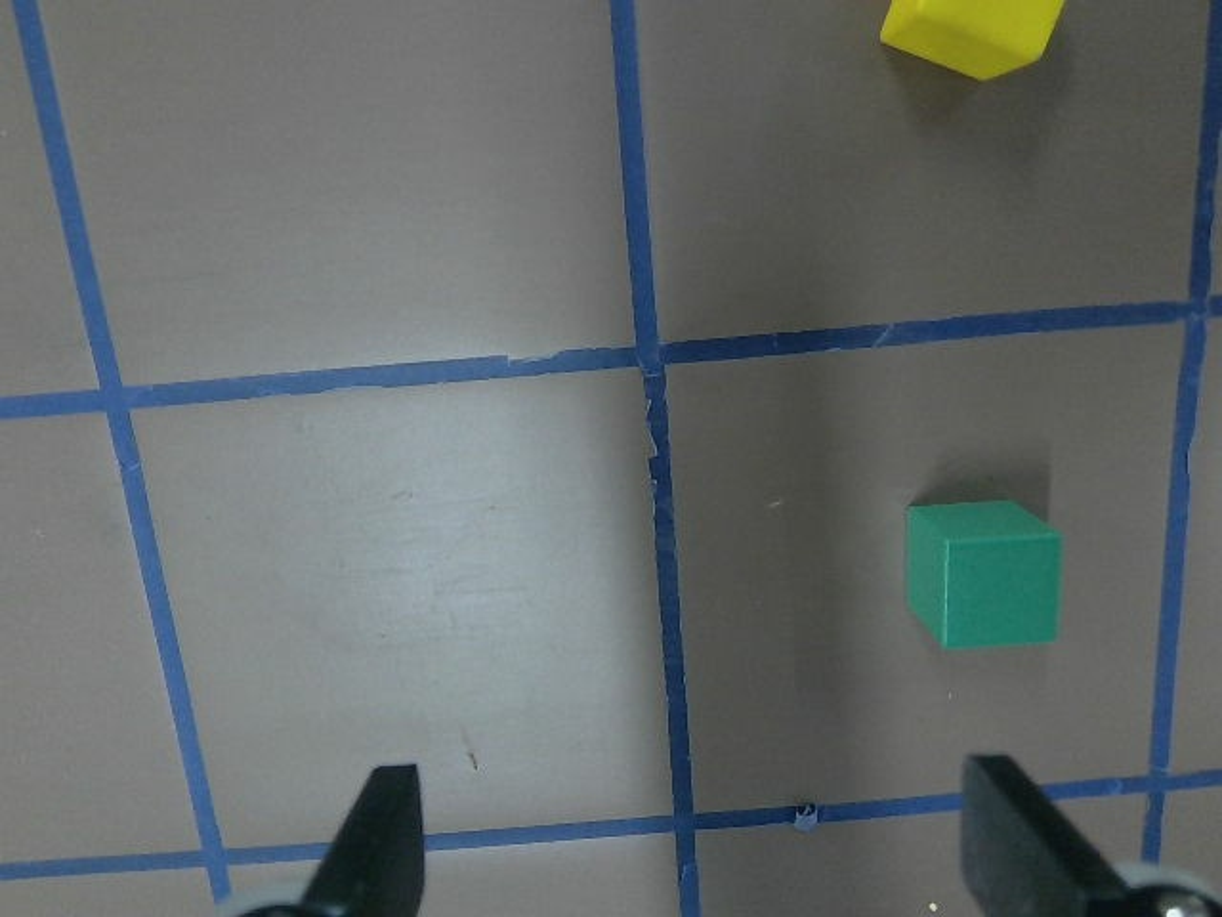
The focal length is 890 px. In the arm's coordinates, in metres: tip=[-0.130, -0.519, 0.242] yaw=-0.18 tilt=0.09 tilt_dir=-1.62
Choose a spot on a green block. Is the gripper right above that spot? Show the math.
Green block: pixel (982, 558)
Going straight down, the gripper lands at: (640, 479)
Offset right in the image: about 0.138 m
Offset up in the image: about -0.027 m
Image right, in the arm's axes = (cos(yaw), sin(yaw)) = (cos(-0.18), sin(-0.18)) = (0.984, -0.179)
Image up, in the arm's axes = (-sin(yaw), cos(yaw)) = (0.179, 0.984)
Move = offset right * image right + offset up * image up = 0.138 * (0.984, -0.179) + (-0.027) * (0.179, 0.984) = (0.131, -0.051) m
New position = tip + move = (-0.130, -0.519) + (0.131, -0.051) = (0.001, -0.570) m
Distance to move = sqrt(0.131^2 + (-0.051)^2) = 0.141 m
Lined up (within 0.02 m)? 0.141 >= 0.02, so no
